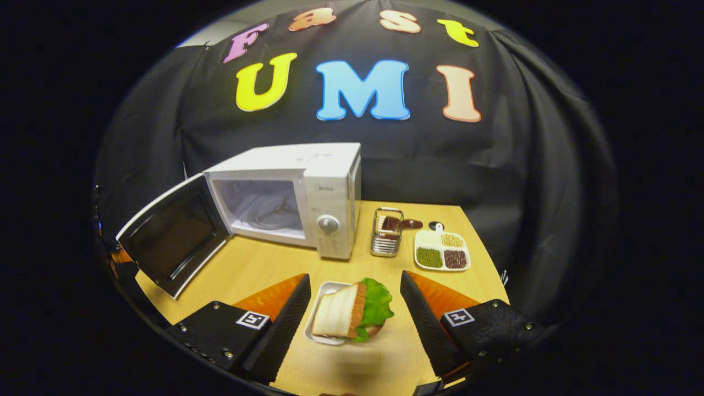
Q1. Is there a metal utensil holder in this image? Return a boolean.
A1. True

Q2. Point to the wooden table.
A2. [258, 270]

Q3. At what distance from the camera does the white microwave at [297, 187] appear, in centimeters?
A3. 33.2

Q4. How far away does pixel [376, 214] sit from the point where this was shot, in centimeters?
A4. 45.2

